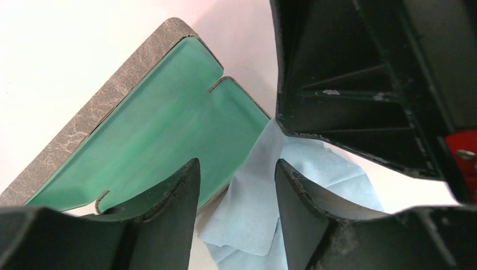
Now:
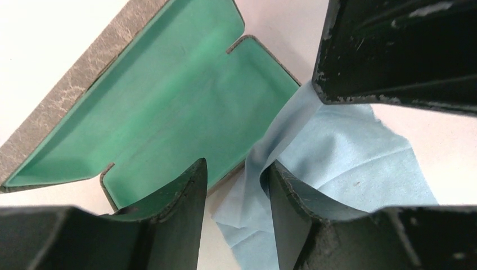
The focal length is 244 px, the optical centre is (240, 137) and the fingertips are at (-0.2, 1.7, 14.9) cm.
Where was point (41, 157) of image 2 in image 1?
[45, 190]
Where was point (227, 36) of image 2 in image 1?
[209, 77]
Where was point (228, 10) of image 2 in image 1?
[208, 61]
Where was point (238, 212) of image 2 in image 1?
[221, 232]
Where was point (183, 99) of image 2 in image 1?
[171, 132]
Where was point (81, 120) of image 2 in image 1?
[81, 154]
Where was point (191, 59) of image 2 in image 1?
[178, 99]
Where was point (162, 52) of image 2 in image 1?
[153, 94]
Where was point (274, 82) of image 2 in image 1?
[249, 115]
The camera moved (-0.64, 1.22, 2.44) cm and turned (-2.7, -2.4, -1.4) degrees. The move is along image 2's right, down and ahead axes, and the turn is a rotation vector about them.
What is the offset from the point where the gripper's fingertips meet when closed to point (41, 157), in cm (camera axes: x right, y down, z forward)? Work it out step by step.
Same point in image 1: (45, 190)
Lens distortion: small
Corrected for the turn = (45, 190) rotated by (2.7, 2.4, 1.4) degrees = (62, 172)
Disparity in x = 62 − 41 = 21 px
Pixels from centre = 62 − 240 = -178 px
Depth = (focal length × move right − pixels from centre × move ahead) ÷ disparity = (244 × (-0.64) − (-178) × 2.44) ÷ 21 = (-156.16 − (-434.32)) ÷ 21 = 278.16 ÷ 21 = 13.2 cm
Right of the camera = (x − centre x) × depth ÷ focal length = (41 − 240) × 13.2 ÷ 244 = -10.8 cm
Down from the camera = (y − centre y) × depth ÷ focal length = (157 − 137) × 13.2 ÷ 244 = 1.1 cm
Offset = (right, down, depth) − fingertips = (-10.8, 1.1, 13.2) − (-0.2, 1.7, 14.9) = (-10.6, -0.6, -1.7) cm
Is that point where the fingertips would close? no
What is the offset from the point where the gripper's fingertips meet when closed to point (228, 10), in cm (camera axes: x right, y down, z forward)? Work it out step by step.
Same point in image 1: (208, 61)
Lens distortion: small
Corrected for the turn = (208, 61) rotated by (2.7, 2.4, 1.4) degrees = (220, 48)
Disparity in y = 48 − 10 = 38 px
Pixels from centre = 48 − 137 = -89 px
Depth = (focal length × move down − pixels from centre × move ahead) ÷ disparity = (244 × 1.22 − (-89) × 2.44) ÷ 38 = (297.68 − (-217.16)) ÷ 38 = 514.84 ÷ 38 = 13.5 cm
Right of the camera = (x − centre x) × depth ÷ focal length = (228 − 240) × 13.5 ÷ 244 = -0.7 cm
Down from the camera = (y − centre y) × depth ÷ focal length = (10 − 137) × 13.5 ÷ 244 = -7.0 cm
Offset = (right, down, depth) − fingertips = (-0.7, -7.0, 13.5) − (-0.2, 1.7, 14.9) = (-0.5, -8.7, -1.4) cm
Is that point where the fingertips would close? no
